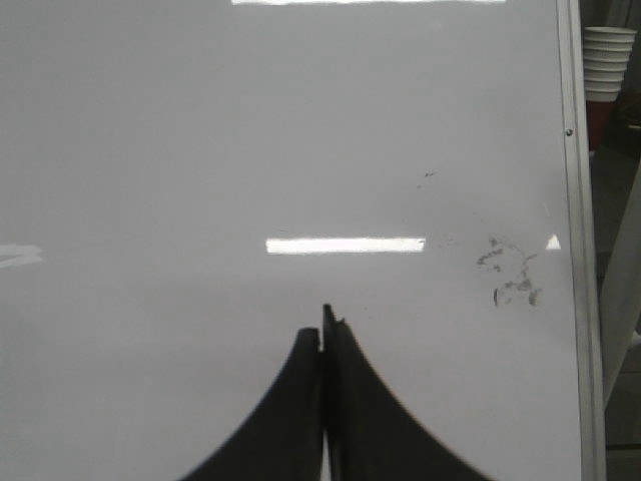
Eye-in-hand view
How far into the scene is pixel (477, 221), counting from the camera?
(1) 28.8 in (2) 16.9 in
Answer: 2
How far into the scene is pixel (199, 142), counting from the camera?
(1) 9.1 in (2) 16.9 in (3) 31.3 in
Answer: 2
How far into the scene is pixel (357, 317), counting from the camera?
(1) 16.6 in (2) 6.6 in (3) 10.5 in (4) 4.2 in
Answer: 1
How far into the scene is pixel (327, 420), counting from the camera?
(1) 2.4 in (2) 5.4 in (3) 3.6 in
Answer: 3
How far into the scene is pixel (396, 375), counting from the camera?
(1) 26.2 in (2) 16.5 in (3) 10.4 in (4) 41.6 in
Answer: 2
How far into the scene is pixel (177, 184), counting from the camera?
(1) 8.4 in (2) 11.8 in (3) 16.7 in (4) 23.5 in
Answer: 3
